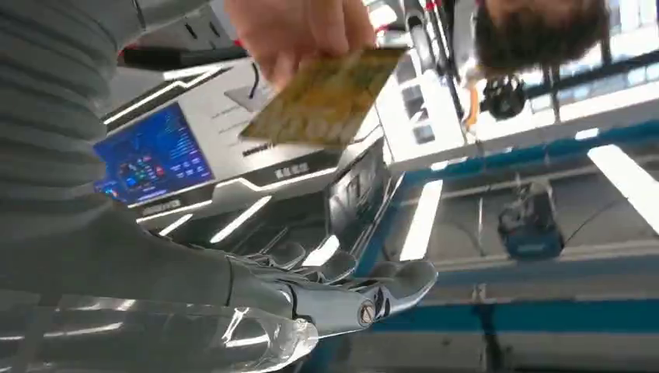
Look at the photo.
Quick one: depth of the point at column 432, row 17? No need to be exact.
1.70 meters

